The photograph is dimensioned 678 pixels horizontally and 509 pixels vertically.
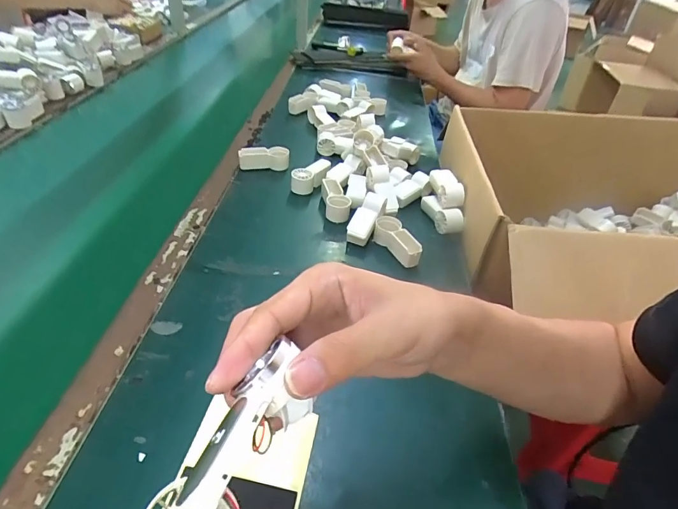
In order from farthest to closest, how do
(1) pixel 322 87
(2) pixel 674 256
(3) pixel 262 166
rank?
(1) pixel 322 87 > (3) pixel 262 166 > (2) pixel 674 256

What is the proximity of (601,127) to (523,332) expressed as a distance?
0.81 metres

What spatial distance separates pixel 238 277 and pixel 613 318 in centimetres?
50.2

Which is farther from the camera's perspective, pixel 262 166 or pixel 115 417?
pixel 262 166

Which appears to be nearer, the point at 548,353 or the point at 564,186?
the point at 548,353

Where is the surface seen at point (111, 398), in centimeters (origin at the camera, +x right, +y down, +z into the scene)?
(-22.1, 14.0, 40.4)

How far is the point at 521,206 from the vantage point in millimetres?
1054

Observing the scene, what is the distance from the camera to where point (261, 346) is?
8.64 inches

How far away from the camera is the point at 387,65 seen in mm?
1514

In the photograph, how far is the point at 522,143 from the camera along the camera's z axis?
90.2cm

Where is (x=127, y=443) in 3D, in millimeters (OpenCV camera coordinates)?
(-191, 170, 374)

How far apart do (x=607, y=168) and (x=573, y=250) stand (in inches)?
24.10

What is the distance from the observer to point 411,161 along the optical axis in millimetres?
856

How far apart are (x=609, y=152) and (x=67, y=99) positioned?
51.43 inches

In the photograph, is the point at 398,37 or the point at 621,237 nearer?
the point at 621,237

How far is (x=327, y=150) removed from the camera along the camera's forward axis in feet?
2.89

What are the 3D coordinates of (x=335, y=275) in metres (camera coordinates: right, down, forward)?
(-0.002, 0.012, 0.239)

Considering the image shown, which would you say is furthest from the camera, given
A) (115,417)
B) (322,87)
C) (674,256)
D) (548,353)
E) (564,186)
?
(322,87)

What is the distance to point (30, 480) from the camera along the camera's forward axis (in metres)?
0.34

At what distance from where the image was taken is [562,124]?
88.7cm

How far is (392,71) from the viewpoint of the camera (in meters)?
1.51

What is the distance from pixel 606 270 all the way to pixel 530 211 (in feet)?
1.88

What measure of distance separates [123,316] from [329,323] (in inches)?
13.32
